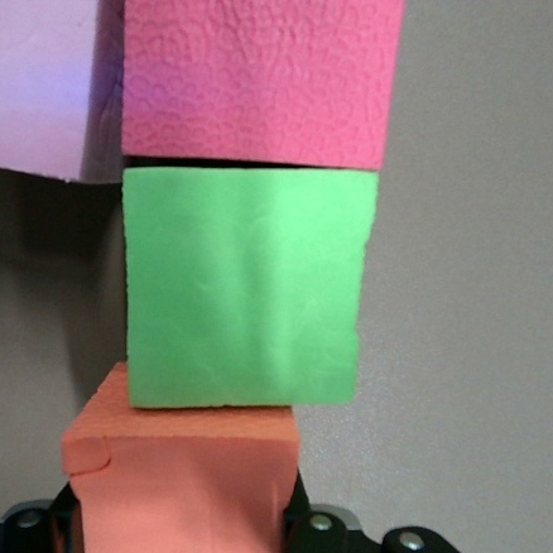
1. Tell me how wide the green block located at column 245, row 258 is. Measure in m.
That'd be about 0.056 metres.
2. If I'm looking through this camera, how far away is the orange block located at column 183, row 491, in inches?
Depth: 4.9 inches.
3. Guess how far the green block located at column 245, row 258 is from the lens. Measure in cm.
Depth: 11.6 centimetres.
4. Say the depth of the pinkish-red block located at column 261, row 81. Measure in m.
Depth: 0.106 metres.
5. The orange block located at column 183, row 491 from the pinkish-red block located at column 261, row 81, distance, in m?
It's about 0.100 metres.
